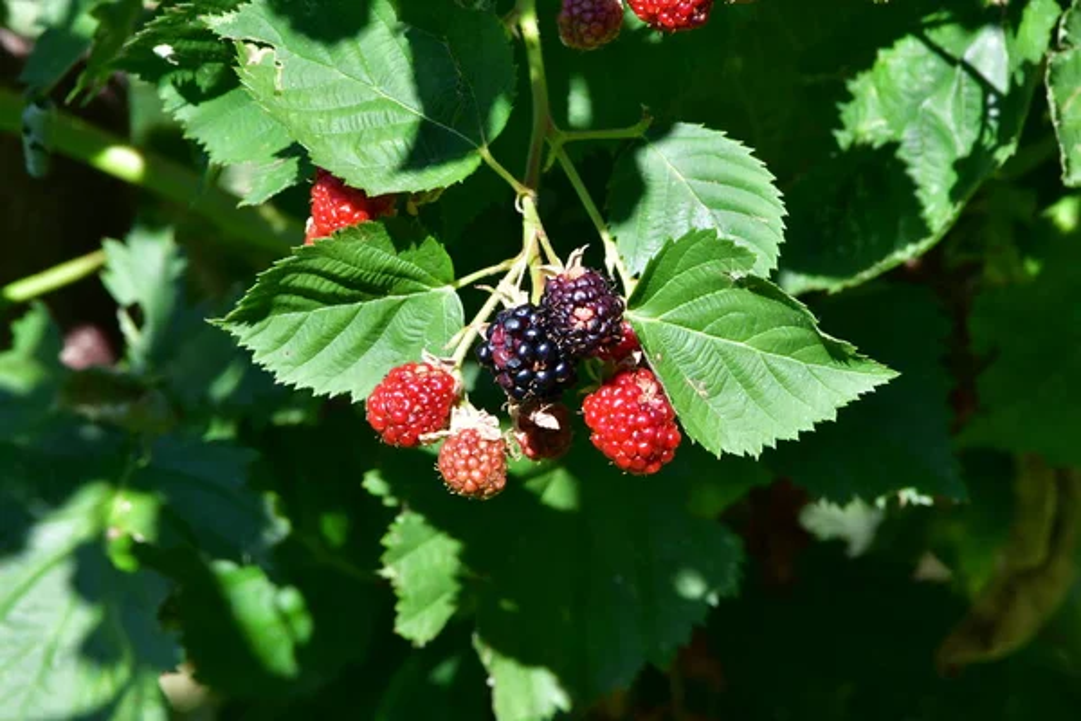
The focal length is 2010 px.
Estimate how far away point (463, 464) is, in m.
0.369
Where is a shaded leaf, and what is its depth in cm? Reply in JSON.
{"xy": [892, 411], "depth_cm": 48.3}
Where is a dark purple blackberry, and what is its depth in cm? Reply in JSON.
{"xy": [525, 355], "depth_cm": 35.7}
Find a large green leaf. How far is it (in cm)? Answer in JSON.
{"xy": [739, 348], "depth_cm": 36.5}
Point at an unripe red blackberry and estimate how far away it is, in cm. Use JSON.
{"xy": [633, 422], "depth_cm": 36.2}
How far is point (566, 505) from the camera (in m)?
0.472
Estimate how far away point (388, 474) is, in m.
0.467
